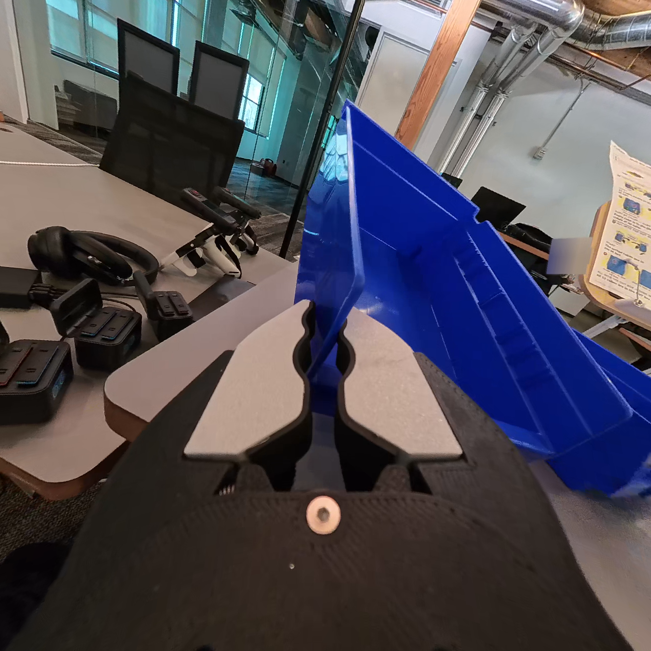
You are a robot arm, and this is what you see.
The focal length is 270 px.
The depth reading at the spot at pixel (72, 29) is 3.4 meters.
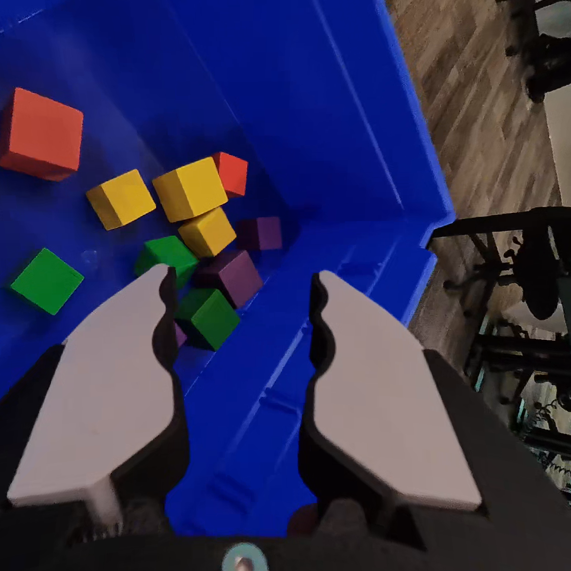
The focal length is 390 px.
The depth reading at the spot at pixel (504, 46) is 3.3 meters.
